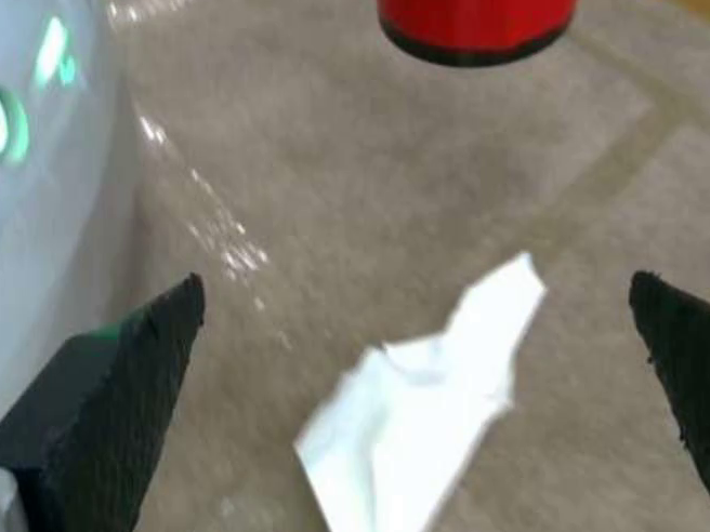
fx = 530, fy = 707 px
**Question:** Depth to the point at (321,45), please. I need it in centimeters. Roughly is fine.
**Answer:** 70 centimetres

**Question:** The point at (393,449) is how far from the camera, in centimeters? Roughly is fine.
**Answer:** 32 centimetres

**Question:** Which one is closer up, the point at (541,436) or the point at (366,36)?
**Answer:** the point at (541,436)

